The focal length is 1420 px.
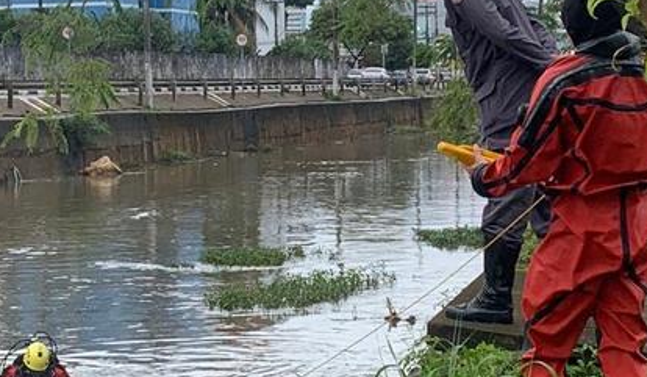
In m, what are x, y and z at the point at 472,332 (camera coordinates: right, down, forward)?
(0.62, 0.60, 5.92)

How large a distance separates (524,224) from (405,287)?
770 centimetres

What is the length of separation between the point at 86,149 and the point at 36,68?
2441 centimetres

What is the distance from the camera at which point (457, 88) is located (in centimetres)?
1546

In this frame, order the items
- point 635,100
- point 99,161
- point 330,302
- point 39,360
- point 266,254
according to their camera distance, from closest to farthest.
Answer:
1. point 635,100
2. point 39,360
3. point 330,302
4. point 266,254
5. point 99,161

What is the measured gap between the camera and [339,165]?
34.8 meters

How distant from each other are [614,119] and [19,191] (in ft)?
77.9

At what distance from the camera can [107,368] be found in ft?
33.5

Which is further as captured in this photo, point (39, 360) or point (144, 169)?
point (144, 169)

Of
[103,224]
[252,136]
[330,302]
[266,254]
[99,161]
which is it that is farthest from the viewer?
[252,136]

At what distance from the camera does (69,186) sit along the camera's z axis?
28043 millimetres

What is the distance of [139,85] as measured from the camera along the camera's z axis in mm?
38253

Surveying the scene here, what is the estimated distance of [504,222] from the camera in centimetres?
581

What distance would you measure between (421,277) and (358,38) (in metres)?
3.07

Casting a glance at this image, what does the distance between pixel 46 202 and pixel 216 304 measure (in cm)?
1257

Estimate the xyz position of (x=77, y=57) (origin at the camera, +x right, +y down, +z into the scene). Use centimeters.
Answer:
(-118, -63, 677)

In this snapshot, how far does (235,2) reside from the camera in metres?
6.97

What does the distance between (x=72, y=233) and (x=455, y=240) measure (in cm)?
577

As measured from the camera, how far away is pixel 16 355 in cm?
1035

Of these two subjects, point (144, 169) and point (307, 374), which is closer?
point (307, 374)

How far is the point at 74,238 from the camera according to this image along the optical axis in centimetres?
1924

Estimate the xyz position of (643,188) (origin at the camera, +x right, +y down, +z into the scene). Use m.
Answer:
(0.97, 0.00, 4.35)

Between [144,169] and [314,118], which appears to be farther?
[314,118]
